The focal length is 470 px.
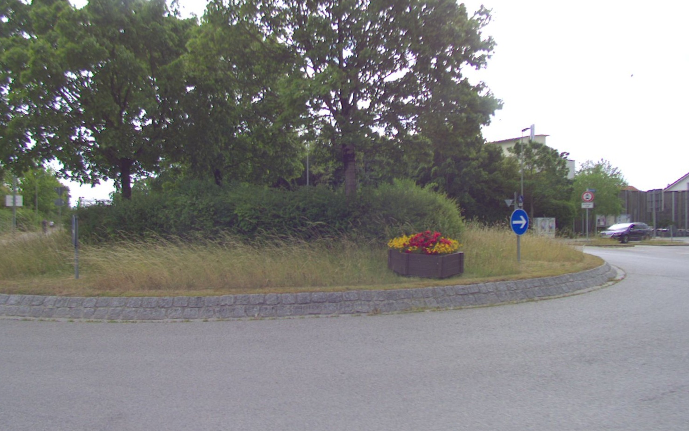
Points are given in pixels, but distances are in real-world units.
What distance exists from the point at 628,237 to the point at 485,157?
37.0 feet

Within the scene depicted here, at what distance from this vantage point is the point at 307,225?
10793 millimetres

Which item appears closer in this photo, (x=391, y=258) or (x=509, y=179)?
(x=391, y=258)

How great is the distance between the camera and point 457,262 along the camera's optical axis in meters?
8.33

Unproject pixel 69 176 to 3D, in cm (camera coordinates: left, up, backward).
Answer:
(961, 135, -1575)

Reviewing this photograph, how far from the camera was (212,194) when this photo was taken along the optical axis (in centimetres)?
1073

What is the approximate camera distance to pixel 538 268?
855 centimetres

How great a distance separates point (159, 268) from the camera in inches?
286

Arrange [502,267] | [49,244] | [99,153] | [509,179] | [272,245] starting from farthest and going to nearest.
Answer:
[509,179] > [99,153] > [49,244] > [272,245] > [502,267]

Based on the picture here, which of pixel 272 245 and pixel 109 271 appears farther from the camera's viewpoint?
pixel 272 245

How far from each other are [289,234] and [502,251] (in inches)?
182

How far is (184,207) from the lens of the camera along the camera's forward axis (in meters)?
10.5

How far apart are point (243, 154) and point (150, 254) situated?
16.2 m

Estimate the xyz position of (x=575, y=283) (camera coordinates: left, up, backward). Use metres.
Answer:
(-4.15, -1.20, -8.65)

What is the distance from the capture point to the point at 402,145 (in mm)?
14475

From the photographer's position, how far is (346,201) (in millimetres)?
10938

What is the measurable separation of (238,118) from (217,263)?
885cm

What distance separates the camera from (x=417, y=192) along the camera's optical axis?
43.2 feet

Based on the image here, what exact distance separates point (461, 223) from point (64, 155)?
1286cm

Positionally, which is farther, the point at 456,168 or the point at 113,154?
the point at 456,168

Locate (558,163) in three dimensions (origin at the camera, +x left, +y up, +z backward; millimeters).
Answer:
(-16589, 3912, -37196)

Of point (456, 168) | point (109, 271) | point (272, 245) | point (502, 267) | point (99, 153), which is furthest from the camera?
point (456, 168)

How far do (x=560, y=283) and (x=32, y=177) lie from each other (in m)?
73.4
